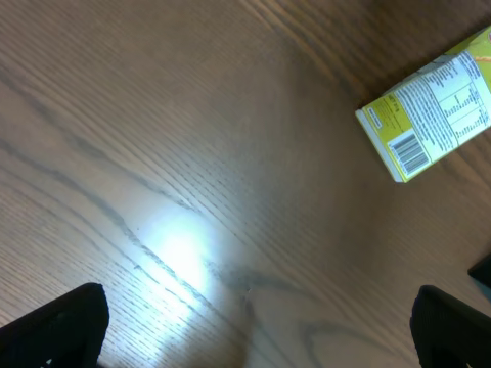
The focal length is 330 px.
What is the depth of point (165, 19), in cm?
31.1
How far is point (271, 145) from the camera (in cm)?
32.6
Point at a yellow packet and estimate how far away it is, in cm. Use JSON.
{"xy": [476, 85], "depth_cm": 28.7}
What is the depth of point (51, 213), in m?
0.334
